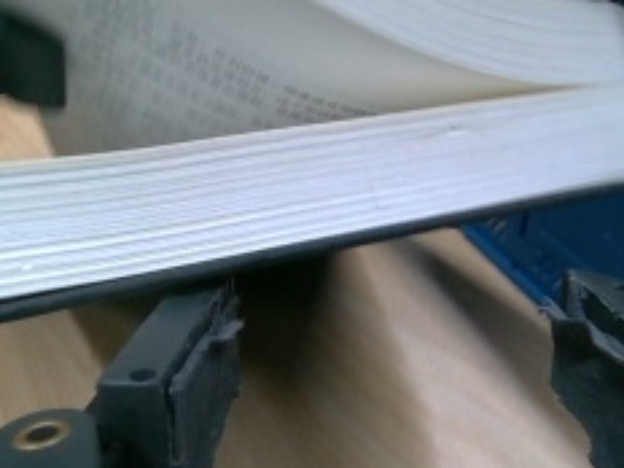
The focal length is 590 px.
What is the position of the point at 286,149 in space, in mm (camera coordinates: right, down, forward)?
(-5, -17, 122)

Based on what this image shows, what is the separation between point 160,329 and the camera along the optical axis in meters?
0.081

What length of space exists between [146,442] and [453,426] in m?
0.160

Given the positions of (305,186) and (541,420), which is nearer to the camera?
(305,186)

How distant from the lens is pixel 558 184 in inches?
5.16

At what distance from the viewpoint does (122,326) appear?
0.258 m

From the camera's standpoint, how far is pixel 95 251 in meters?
0.108

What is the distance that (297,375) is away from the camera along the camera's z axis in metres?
0.230

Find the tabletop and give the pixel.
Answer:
[383, 391]

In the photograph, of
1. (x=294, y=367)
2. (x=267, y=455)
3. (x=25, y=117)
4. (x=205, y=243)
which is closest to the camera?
(x=205, y=243)

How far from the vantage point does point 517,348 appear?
0.232 meters

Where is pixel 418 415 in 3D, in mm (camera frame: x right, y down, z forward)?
(39, 67, 210)

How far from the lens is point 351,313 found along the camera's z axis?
255 millimetres

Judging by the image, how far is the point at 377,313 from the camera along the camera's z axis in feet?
0.833

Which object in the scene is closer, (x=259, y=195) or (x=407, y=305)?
(x=259, y=195)

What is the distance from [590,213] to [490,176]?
10.5 centimetres

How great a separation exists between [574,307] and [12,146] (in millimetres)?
394
